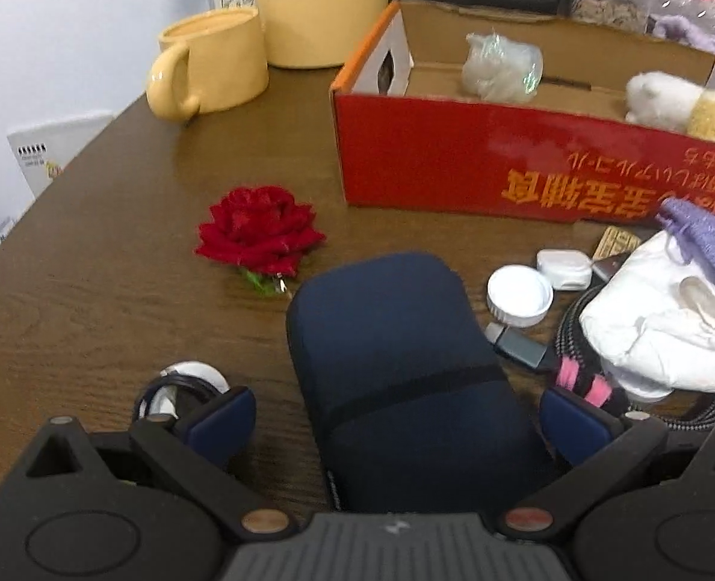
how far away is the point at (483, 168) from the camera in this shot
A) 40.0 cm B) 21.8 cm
B
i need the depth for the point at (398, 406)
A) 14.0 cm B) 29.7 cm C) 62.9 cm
A
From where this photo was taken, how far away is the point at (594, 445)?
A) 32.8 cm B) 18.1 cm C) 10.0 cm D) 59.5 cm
C
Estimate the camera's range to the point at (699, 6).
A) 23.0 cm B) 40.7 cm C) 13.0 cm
B
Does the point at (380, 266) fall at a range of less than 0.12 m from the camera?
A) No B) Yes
A
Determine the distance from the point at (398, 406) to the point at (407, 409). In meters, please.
0.003 m
